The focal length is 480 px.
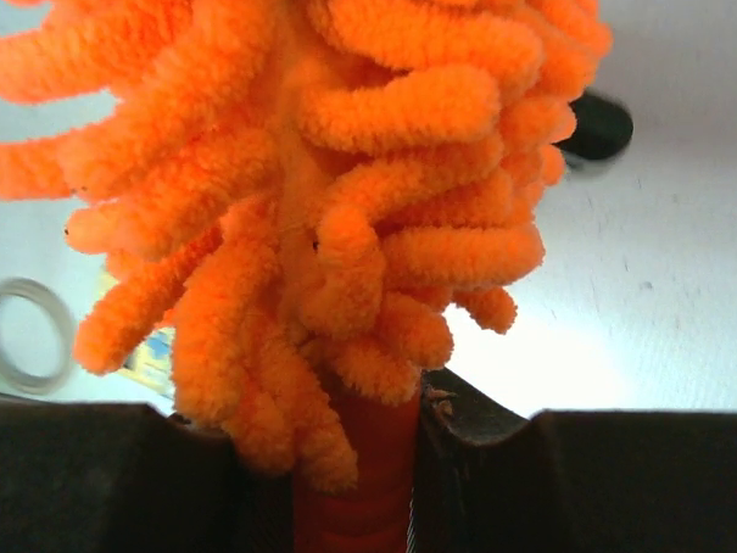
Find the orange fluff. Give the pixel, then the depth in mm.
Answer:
(325,186), 72 mm

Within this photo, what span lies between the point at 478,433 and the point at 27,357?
0.440 metres

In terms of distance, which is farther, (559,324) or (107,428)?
(559,324)

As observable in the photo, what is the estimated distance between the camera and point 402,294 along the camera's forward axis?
0.257 ft

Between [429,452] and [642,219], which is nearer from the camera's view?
[429,452]

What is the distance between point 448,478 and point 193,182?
5.0 centimetres

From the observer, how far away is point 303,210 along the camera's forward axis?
0.072 m

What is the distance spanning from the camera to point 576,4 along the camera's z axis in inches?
3.20

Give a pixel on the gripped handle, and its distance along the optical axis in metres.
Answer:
(356,491), 0.083 metres

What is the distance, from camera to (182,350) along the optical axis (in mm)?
63

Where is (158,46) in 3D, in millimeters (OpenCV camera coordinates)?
(-27, -29, 61)

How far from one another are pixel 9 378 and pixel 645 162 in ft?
1.613

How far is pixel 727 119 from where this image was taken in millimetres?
244

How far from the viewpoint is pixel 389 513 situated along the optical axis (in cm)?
8.7

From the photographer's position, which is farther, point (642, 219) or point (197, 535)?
point (642, 219)

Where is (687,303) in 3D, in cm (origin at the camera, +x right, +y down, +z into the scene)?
(17.5, 1.5, 26.5)

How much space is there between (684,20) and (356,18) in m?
0.257

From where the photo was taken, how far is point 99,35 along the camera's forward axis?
0.058 meters

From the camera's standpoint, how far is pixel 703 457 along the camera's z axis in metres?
0.033
